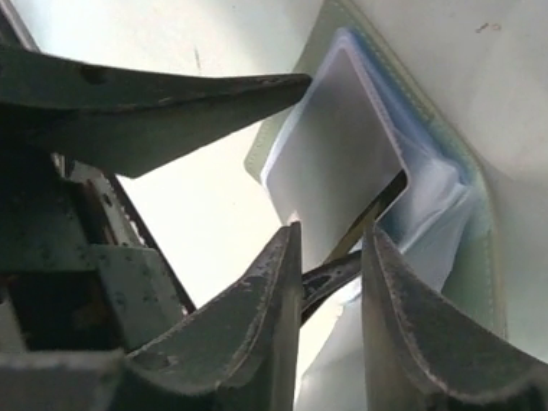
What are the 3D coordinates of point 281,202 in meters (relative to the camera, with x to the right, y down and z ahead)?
(0.004, -0.001, 0.266)

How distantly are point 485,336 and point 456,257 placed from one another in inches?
4.47

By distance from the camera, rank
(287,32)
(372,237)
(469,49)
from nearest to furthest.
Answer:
1. (372,237)
2. (469,49)
3. (287,32)

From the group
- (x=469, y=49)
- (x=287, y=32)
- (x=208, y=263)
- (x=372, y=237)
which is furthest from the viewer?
(x=208, y=263)

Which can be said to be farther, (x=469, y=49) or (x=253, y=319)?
(x=469, y=49)

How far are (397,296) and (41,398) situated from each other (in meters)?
0.072

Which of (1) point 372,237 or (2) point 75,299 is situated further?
(2) point 75,299

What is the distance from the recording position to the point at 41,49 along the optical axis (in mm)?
523

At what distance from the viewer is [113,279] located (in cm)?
19.6

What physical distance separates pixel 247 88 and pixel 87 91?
2.06 inches

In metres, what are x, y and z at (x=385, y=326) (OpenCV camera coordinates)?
(0.016, 0.017, 0.089)

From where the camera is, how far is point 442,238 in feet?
0.611

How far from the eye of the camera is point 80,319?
0.186m

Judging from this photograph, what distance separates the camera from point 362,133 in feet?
0.662

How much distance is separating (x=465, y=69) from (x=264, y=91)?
7.0 cm

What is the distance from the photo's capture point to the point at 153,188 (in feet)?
1.351

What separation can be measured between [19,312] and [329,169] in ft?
0.356

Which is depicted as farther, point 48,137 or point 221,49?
point 221,49

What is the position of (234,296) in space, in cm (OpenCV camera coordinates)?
(-0.6, 1.4, 10.1)

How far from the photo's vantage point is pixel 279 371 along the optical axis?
0.244 feet

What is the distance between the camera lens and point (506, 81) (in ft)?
0.538

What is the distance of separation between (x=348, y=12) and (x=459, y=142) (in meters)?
0.060

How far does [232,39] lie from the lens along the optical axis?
10.81 inches
